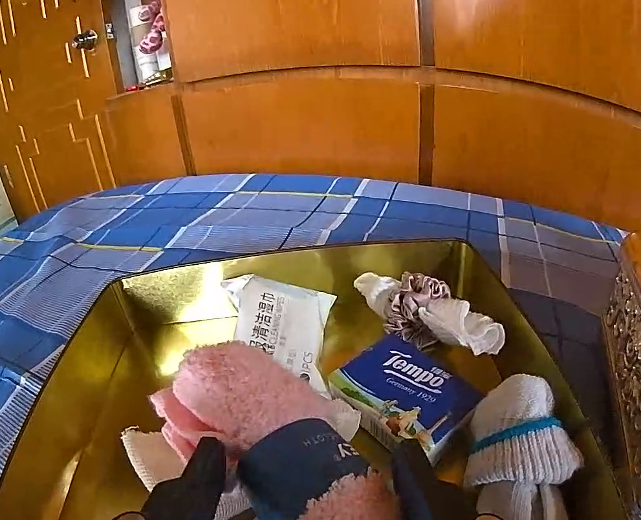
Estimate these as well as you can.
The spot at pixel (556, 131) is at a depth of 16.9 inches.
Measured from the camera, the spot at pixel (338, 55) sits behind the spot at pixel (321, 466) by 15.4 inches.
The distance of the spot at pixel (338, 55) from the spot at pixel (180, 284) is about 15.0 inches.
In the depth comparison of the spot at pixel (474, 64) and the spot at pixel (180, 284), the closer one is the spot at pixel (180, 284).
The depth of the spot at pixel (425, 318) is 9.1 inches.
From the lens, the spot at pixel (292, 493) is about 3.7 inches away.
